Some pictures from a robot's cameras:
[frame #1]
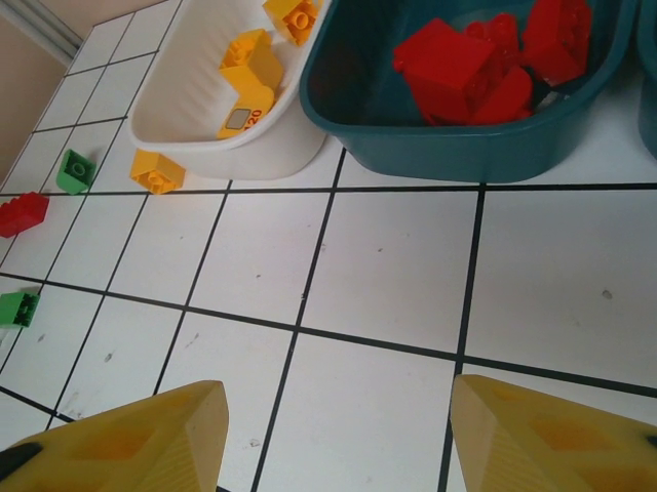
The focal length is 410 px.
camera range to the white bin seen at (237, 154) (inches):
10.6
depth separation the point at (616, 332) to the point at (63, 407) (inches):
5.3
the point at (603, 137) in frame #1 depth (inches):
8.6
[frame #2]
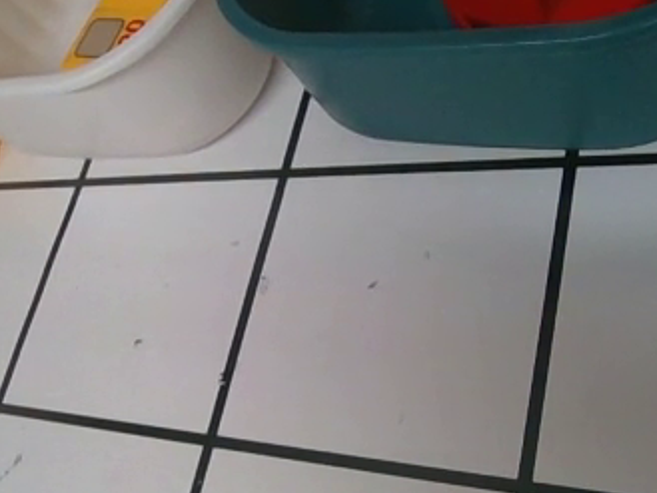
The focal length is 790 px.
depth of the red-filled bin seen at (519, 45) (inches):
7.4
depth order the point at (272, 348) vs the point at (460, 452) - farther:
point at (272, 348)
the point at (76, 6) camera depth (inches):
15.4
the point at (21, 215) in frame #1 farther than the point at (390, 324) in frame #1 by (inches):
8.1
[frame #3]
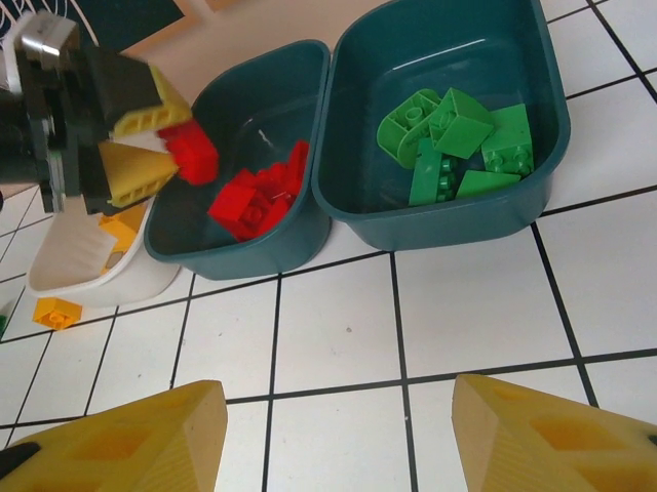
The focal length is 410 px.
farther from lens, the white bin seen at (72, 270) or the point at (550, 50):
white bin seen at (72, 270)
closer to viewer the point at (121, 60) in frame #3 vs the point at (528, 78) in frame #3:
point at (121, 60) in frame #3
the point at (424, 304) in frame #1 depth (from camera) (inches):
8.9
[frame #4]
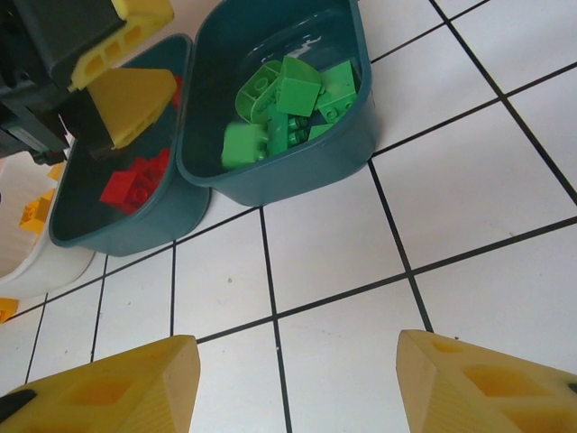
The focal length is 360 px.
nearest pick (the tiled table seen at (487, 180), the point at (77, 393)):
point at (77, 393)
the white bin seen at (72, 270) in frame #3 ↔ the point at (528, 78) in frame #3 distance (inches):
19.2
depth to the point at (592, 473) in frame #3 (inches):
2.2
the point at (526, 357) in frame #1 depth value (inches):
7.6
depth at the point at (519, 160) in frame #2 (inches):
9.9
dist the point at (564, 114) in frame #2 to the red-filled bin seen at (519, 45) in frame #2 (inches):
1.5
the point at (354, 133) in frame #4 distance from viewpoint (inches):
9.3
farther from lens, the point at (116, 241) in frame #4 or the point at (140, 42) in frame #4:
point at (116, 241) in frame #4
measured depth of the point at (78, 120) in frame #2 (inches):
11.4
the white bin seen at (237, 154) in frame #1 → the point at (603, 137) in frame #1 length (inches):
8.5
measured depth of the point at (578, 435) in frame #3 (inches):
2.7
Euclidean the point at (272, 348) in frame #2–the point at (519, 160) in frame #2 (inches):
3.9
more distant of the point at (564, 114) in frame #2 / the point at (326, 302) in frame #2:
point at (326, 302) in frame #2
